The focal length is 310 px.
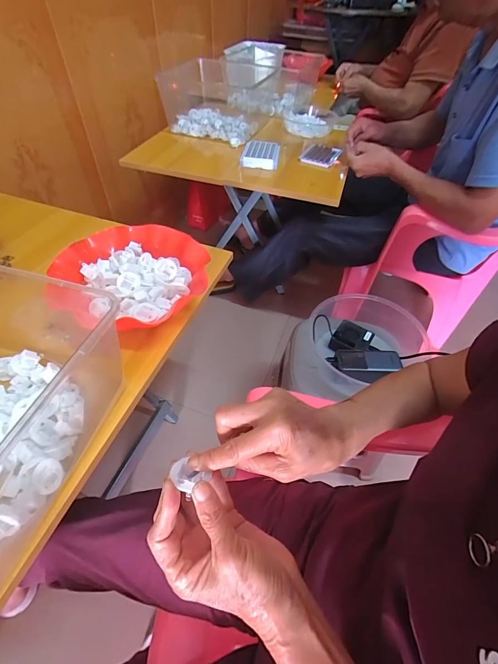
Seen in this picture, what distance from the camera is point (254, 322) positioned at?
1.19 m

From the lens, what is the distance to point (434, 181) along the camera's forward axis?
68.7 cm

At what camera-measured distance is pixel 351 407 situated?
31.3cm

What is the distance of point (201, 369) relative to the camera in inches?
42.73

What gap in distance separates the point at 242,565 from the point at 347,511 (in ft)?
0.63

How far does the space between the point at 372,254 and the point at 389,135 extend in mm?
346

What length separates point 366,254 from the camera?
0.88 m

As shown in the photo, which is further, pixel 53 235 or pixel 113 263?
pixel 53 235

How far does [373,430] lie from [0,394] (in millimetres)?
423

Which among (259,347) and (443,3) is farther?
(259,347)

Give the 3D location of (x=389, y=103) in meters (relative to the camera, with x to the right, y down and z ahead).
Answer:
(0.515, -0.835, 1.152)

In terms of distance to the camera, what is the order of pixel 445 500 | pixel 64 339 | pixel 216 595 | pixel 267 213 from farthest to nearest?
pixel 267 213
pixel 64 339
pixel 445 500
pixel 216 595

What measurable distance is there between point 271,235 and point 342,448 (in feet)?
4.06

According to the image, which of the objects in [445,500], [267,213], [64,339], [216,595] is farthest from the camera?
[267,213]

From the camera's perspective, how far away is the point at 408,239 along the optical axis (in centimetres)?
80.0

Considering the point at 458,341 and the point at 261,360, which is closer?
the point at 261,360

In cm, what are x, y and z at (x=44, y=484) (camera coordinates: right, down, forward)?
(-20.7, 15.5, 32.0)

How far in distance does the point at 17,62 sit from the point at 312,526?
113.7 centimetres

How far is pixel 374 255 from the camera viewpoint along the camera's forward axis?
34.28 inches

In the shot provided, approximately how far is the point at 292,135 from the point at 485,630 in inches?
46.81

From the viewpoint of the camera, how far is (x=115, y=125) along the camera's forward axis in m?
1.08

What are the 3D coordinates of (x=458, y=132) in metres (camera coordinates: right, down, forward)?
(0.466, -0.444, 0.699)

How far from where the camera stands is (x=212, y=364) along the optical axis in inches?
43.46
